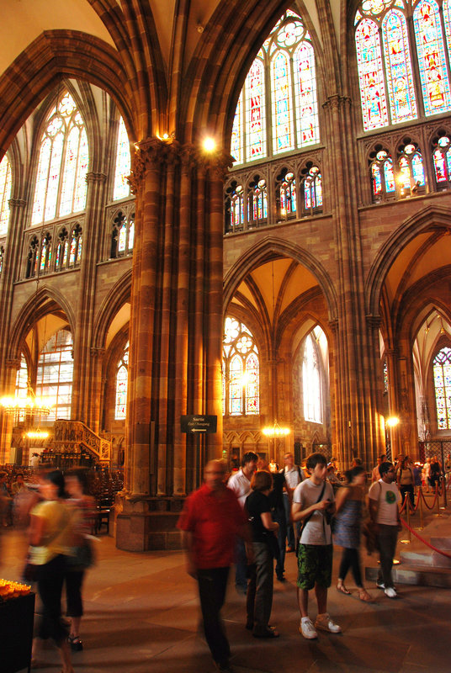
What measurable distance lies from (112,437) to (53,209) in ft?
39.6

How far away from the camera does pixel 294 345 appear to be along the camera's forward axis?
2752 cm

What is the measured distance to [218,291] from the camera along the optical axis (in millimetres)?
10391

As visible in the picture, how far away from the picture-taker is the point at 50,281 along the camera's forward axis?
82.8 feet

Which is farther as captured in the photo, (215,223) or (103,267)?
(103,267)

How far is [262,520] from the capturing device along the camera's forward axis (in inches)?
176

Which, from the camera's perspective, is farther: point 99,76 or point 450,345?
point 450,345

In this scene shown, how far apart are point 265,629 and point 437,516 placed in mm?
7568

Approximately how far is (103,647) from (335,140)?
1881 centimetres

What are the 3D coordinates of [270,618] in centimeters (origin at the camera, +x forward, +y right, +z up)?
(479, 40, -252)

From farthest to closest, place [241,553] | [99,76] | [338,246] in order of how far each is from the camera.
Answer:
[338,246] → [99,76] → [241,553]

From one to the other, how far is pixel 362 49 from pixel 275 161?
5.41 metres

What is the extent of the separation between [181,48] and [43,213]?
17915 mm

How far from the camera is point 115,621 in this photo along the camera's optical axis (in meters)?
4.74

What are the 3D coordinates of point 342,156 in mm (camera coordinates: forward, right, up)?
(19438, 4256, 6514)

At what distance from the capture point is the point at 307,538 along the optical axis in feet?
14.4

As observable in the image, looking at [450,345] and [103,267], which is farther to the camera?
[450,345]

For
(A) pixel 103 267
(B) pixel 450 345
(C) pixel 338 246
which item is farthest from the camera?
(B) pixel 450 345

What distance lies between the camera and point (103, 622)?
4719 mm

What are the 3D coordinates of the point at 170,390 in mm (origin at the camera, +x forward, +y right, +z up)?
(9688, -996, -981)

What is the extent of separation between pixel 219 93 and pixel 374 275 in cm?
948

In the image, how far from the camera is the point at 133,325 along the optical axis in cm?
1023

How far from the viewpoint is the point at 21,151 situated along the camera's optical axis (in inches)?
1072
